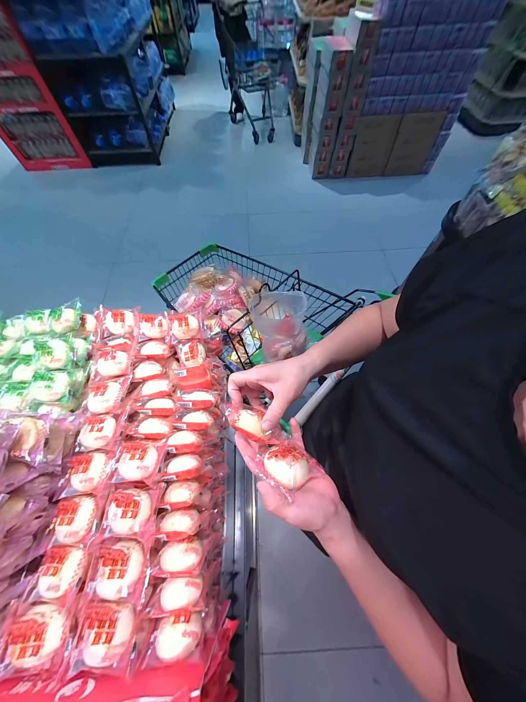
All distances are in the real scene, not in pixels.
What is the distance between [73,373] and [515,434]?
626mm

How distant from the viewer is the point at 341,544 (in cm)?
29.1

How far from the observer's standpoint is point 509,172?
0.94 metres

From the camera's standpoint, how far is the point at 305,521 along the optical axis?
274 mm

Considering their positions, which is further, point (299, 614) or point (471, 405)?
point (299, 614)

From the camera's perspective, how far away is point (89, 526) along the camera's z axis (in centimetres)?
34.6

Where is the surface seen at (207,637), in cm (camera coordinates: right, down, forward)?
(-7.9, 40.4, 33.4)

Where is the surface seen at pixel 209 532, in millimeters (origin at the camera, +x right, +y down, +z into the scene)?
(-90, 307, 399)

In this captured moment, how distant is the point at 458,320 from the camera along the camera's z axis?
0.23 m

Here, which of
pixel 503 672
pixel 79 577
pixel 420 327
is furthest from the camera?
pixel 79 577

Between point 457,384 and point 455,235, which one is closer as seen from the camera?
point 457,384

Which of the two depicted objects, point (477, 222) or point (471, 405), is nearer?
point (471, 405)

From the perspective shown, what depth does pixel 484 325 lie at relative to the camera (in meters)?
0.21

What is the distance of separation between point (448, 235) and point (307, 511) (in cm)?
147.6

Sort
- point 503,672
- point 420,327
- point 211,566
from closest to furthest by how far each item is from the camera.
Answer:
point 503,672
point 420,327
point 211,566

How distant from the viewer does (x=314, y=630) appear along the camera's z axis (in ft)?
3.48

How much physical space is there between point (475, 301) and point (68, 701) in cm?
58.6

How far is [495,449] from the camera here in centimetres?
17.5

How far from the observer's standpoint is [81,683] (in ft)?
0.90

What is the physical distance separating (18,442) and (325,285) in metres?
2.24

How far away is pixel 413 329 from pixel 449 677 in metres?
0.38

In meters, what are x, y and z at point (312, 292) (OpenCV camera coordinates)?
(0.193, -0.228, 0.916)

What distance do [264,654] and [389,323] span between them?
4.830ft
